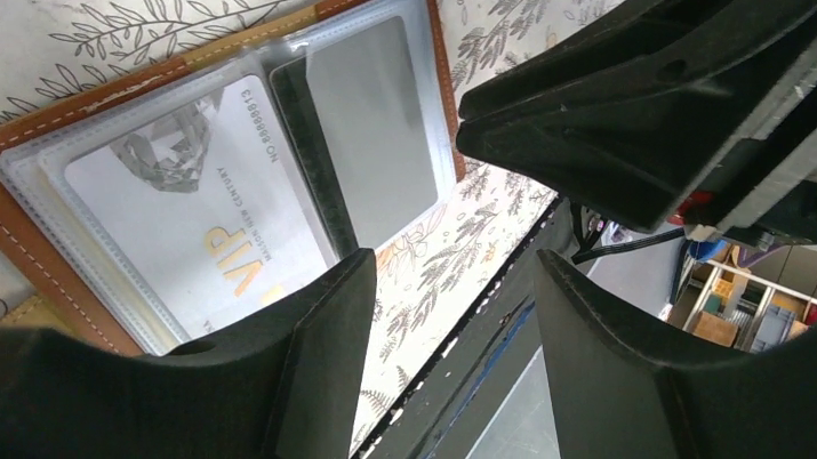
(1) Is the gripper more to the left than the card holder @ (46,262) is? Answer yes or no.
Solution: No
